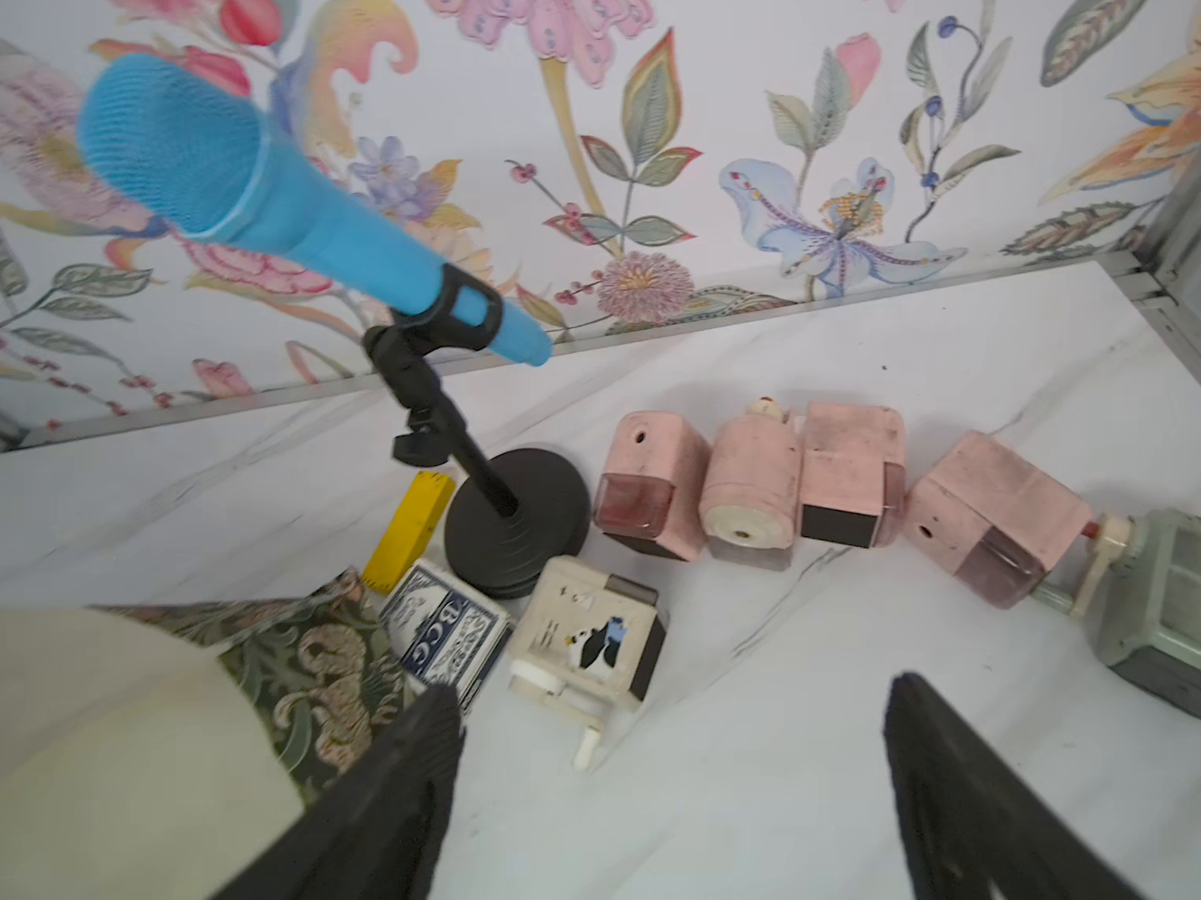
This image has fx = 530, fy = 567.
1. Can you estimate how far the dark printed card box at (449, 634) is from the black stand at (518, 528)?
about 7.6 centimetres
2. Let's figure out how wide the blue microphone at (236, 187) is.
about 3.8 centimetres
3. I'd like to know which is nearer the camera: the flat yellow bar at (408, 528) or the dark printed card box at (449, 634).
the dark printed card box
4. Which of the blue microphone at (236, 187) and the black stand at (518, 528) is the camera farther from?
the black stand
